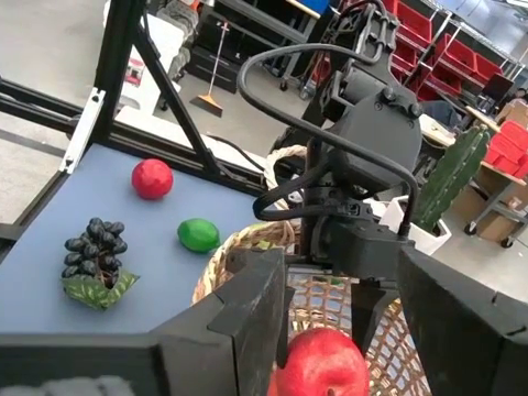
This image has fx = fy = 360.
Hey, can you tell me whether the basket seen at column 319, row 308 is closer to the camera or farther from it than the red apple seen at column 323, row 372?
farther

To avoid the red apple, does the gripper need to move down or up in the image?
up

